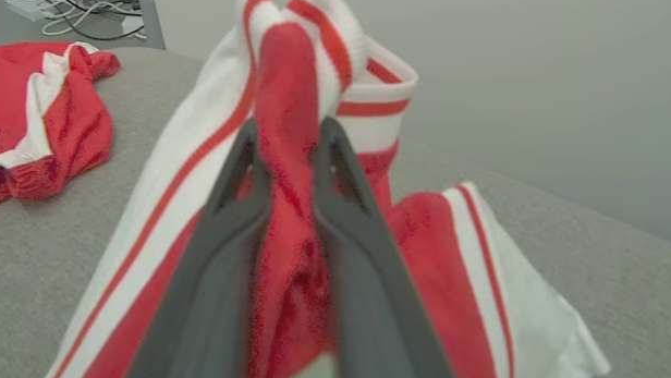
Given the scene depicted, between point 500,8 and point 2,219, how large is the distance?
501mm

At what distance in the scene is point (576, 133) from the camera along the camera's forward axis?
592 mm

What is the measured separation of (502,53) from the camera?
593 millimetres

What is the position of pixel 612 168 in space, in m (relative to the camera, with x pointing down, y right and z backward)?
(-0.024, 0.296, -0.590)

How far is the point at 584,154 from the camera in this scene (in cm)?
60.3

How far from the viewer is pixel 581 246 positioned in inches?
12.58

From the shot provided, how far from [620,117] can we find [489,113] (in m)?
0.144

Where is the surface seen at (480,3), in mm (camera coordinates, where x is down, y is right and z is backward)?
(-204, 160, -573)

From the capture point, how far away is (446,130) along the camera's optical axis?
711 mm

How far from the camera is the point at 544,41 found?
0.554 meters

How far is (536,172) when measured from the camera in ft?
2.152

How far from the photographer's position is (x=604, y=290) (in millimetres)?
292

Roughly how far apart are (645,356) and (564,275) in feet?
0.171

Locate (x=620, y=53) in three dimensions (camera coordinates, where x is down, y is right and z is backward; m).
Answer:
(-0.131, 0.274, -0.514)

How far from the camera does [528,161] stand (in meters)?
0.655
